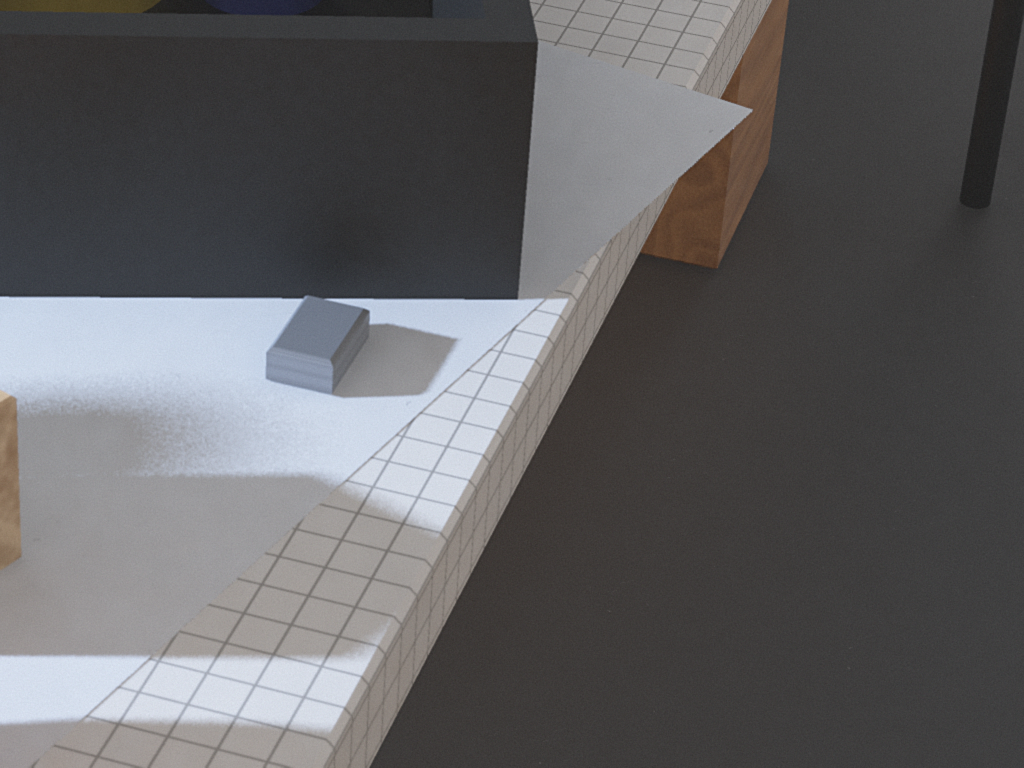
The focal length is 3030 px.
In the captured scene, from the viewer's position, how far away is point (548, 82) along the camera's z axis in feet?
2.90

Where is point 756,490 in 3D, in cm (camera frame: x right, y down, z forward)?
(18.9, 8.2, 233.8)

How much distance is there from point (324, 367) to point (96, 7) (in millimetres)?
195

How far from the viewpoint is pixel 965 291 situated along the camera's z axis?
260.0cm

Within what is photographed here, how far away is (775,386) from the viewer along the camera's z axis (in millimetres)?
2459

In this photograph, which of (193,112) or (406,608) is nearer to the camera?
(406,608)

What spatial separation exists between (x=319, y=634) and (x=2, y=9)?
0.28 meters

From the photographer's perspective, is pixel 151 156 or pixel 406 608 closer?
pixel 406 608

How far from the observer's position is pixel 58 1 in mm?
876

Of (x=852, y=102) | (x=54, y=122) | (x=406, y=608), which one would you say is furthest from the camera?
(x=852, y=102)

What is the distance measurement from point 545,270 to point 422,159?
0.185ft

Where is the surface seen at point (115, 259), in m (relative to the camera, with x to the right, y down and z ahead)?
(-0.100, -0.031, 0.767)

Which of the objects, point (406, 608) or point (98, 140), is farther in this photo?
point (98, 140)

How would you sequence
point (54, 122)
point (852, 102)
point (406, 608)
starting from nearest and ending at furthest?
point (406, 608)
point (54, 122)
point (852, 102)

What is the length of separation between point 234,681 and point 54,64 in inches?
6.75

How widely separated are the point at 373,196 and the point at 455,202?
21 millimetres

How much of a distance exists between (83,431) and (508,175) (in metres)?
0.13

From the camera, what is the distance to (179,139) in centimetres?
74.9

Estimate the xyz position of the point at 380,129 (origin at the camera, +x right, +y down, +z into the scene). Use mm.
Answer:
(-33, -63, 753)

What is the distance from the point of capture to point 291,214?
2.506 ft

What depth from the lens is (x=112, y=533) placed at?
0.69 metres

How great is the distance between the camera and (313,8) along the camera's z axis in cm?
90.6

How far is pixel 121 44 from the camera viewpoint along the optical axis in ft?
2.40
